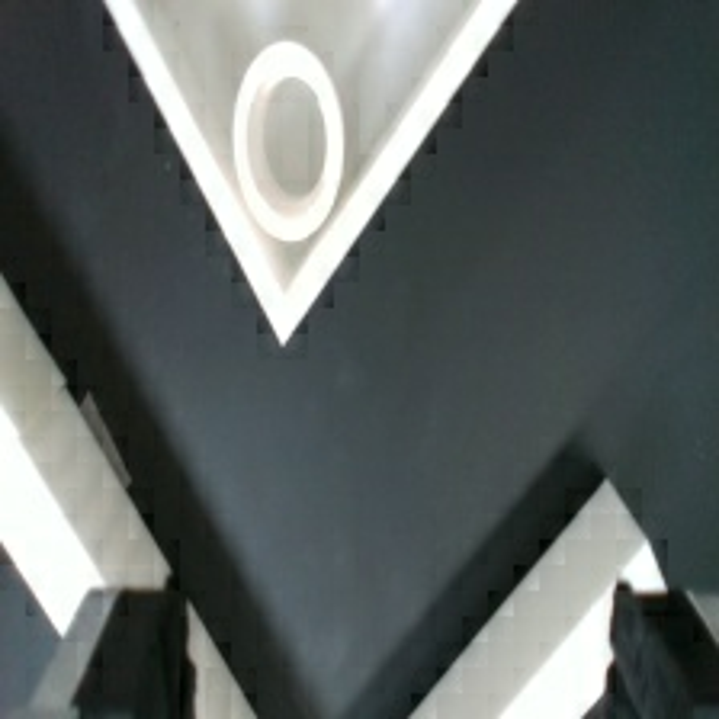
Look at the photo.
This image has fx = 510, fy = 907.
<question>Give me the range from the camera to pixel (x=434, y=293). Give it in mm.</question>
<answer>191mm</answer>
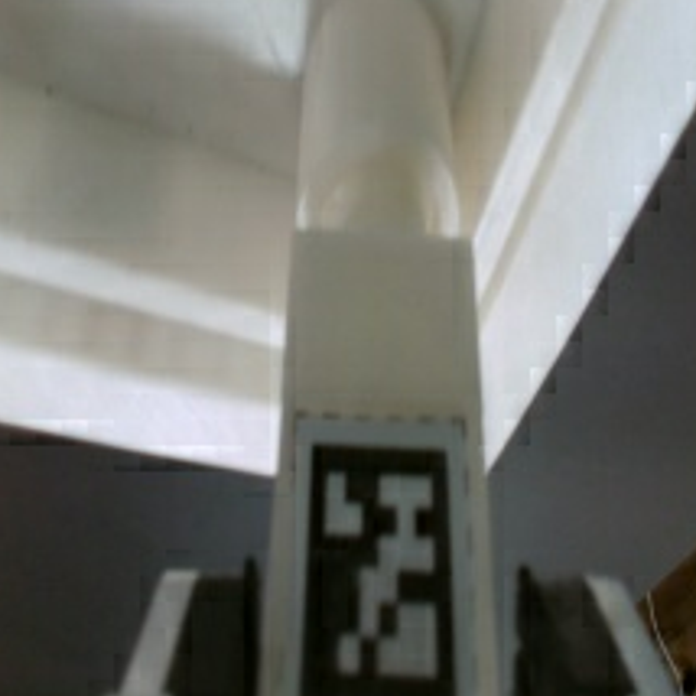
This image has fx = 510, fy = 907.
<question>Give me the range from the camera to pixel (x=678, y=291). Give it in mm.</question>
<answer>159mm</answer>
